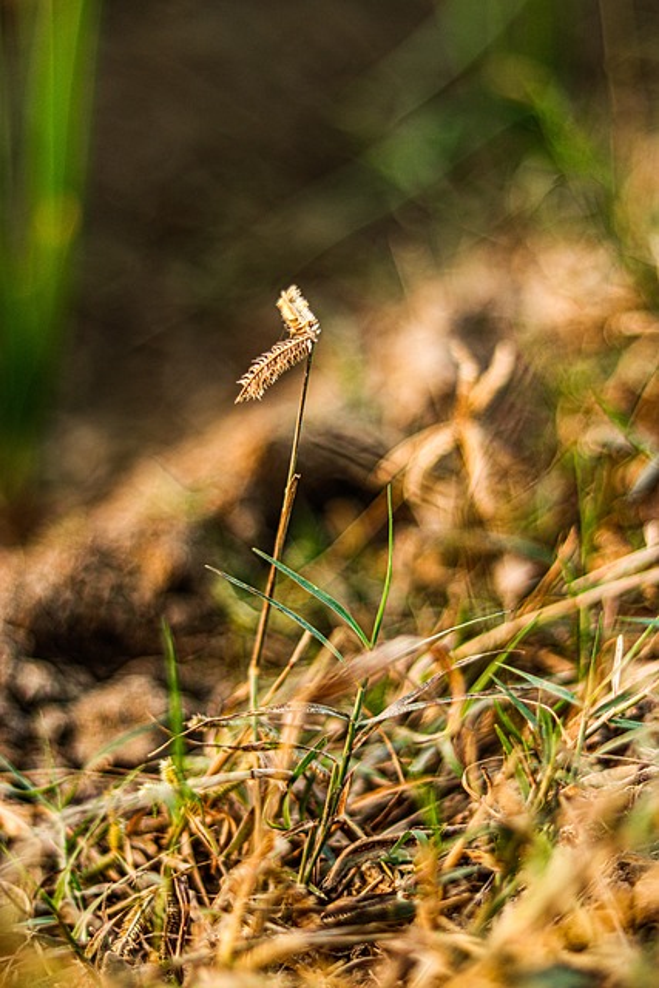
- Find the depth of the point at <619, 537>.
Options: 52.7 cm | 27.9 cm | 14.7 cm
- 27.9 cm
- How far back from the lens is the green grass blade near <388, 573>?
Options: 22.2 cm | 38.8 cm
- 22.2 cm
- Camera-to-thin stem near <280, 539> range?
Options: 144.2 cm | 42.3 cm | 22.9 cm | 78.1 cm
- 22.9 cm
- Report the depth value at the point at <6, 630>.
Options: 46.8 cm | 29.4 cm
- 29.4 cm
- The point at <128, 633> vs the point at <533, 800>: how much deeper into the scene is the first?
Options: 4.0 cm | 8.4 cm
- 8.4 cm
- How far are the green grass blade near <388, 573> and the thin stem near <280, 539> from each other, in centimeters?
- 1.9 cm
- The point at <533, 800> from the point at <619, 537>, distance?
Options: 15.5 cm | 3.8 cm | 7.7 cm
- 7.7 cm
